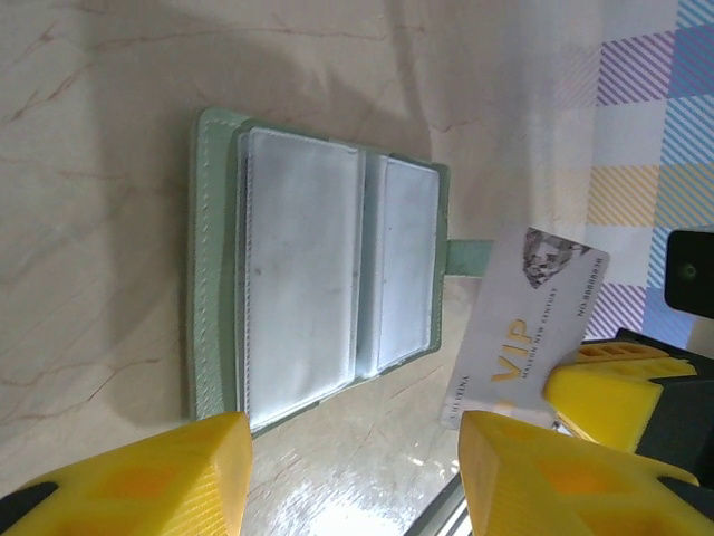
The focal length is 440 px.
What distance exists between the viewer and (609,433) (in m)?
0.170

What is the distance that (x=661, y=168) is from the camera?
24.37 inches

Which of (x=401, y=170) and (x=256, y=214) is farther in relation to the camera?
(x=401, y=170)

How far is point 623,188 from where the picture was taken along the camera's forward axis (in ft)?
2.135

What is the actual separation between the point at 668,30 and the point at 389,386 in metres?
0.676

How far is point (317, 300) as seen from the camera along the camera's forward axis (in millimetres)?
162

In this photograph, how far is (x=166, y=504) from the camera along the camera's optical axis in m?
0.058

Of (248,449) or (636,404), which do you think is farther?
(636,404)

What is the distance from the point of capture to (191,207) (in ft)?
0.401

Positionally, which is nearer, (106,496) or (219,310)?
(106,496)

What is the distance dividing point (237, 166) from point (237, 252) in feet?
0.083

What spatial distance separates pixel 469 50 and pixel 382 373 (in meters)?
0.198

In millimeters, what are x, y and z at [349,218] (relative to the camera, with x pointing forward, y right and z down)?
(172, 0, -20)

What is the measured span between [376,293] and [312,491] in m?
0.090

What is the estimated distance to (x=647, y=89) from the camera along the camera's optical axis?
616 millimetres

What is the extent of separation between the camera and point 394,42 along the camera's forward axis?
0.654 feet

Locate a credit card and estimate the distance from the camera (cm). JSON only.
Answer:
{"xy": [530, 324], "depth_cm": 18.0}

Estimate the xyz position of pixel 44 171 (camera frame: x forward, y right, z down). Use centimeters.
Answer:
(9.7, -6.9, -2.2)
